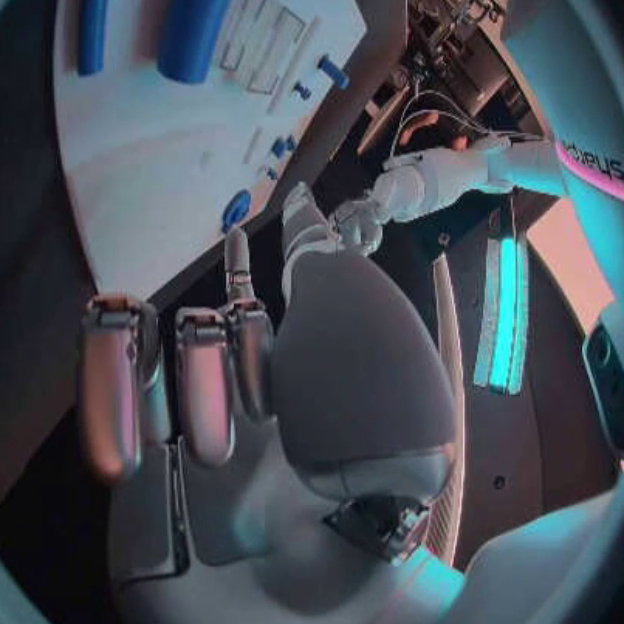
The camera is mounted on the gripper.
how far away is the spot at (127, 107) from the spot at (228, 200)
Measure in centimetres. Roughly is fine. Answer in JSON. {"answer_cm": 22}
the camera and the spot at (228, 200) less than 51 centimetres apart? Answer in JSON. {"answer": true}
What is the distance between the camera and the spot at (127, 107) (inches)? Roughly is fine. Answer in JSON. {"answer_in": 3}
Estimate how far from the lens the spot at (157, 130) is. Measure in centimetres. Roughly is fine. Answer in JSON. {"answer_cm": 10}
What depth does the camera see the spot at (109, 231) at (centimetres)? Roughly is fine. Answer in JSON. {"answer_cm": 12}
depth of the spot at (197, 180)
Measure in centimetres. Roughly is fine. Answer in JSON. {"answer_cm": 19}
